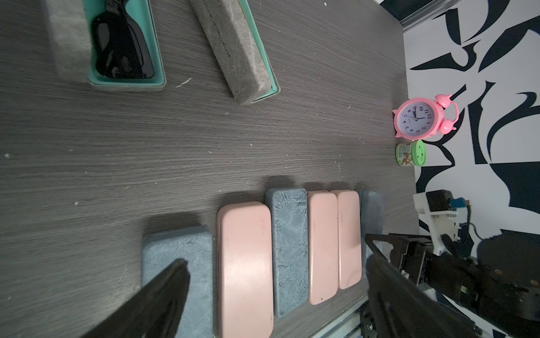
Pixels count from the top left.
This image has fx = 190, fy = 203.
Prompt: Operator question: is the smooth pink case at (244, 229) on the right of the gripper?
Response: no

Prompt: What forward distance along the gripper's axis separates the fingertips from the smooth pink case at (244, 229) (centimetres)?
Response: 11.0cm

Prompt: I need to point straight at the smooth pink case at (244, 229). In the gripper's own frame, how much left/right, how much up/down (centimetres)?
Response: left: 3.5cm, down: 8.3cm

